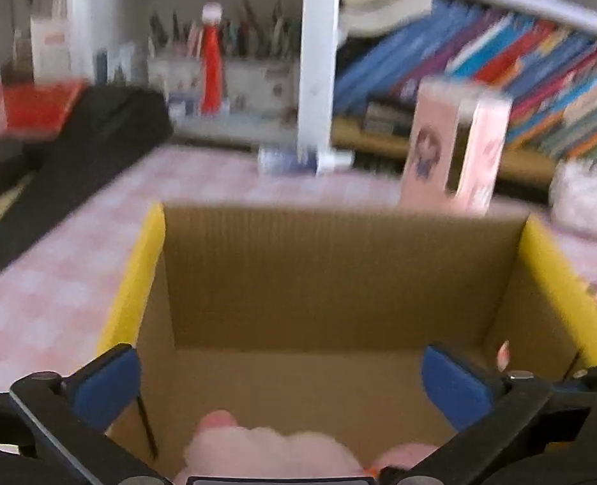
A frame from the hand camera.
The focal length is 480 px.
> What is the true 3D distance from the cardboard box at pixel (345, 279) to the bookshelf at pixel (569, 74) (m)?
0.483
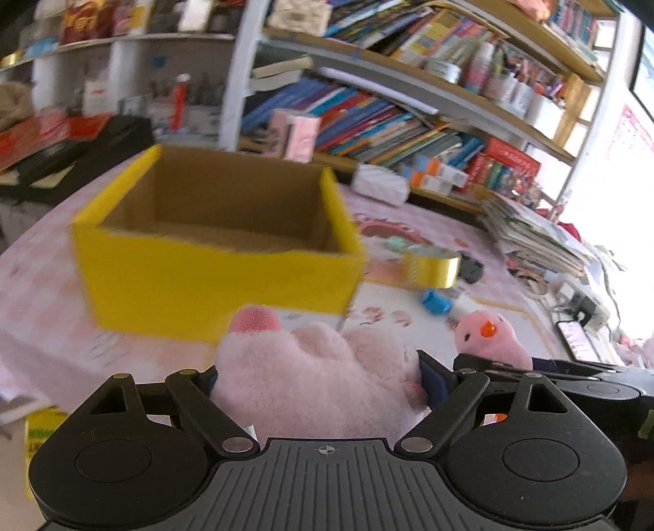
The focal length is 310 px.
> What is the true 3D distance from the surface at (289, 156) to the box at pixel (220, 266) (m)?
0.320
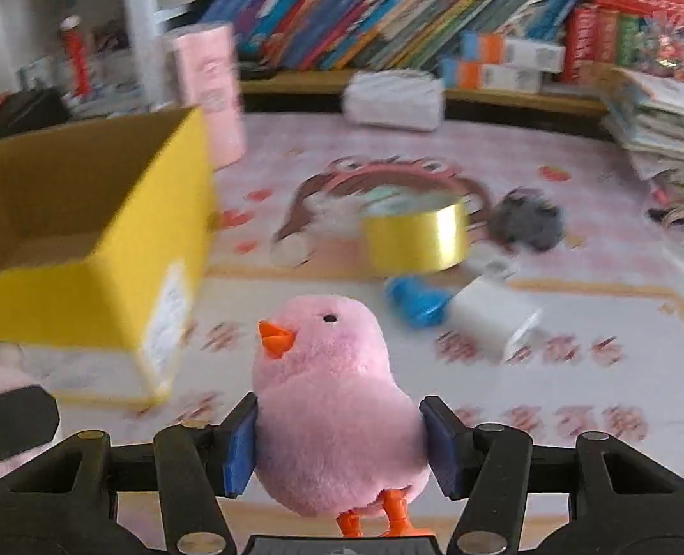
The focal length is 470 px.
> What is the true 3D distance from the tape at pixel (414, 235) to the chick at pixel (331, 404) (m)?
0.216
